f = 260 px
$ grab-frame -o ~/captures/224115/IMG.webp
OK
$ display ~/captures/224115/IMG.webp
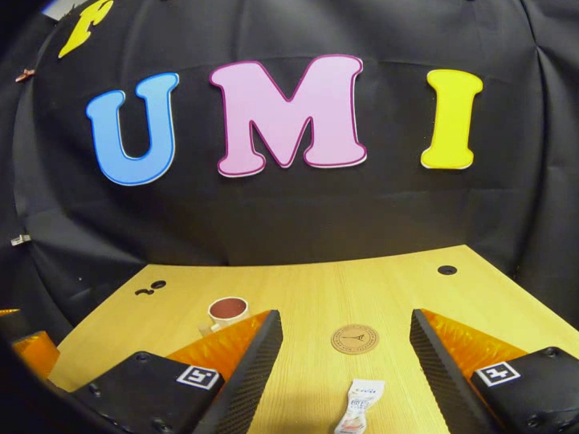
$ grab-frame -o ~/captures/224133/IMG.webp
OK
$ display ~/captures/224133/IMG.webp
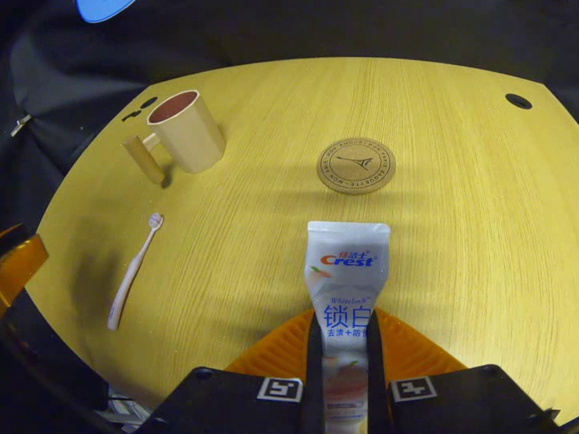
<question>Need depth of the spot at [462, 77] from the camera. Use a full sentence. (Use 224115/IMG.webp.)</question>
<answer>The camera sees the spot at [462, 77] at a depth of 18.3 inches.</answer>
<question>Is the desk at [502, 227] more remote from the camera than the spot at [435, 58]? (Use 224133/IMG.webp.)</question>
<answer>no</answer>
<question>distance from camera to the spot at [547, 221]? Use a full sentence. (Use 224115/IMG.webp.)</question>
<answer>The spot at [547, 221] sits 19.0 inches from the camera.</answer>
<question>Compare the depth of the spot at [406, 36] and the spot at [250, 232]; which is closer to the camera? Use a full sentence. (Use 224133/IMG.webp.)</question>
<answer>For the spot at [406, 36] versus the spot at [250, 232], closer to the camera is the spot at [250, 232].</answer>
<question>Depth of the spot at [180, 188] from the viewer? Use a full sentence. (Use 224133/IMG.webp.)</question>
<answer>The camera sees the spot at [180, 188] at a depth of 14.0 inches.</answer>
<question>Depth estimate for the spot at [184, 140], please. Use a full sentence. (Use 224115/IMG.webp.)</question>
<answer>Looking through the camera, the spot at [184, 140] is about 23.0 inches away.</answer>
